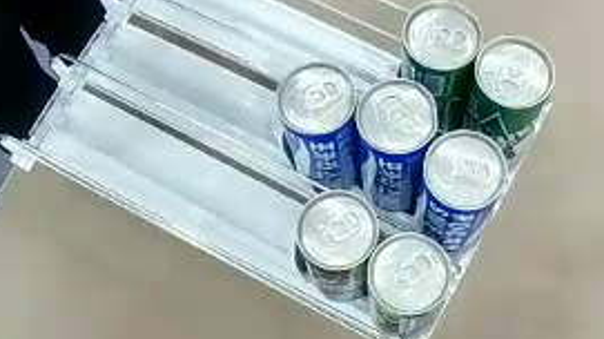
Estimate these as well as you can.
For a two-finger grasp, how wide is the blue beverage can at (397, 119)?
A. 3.9 centimetres B. 5.8 centimetres
=> A. 3.9 centimetres
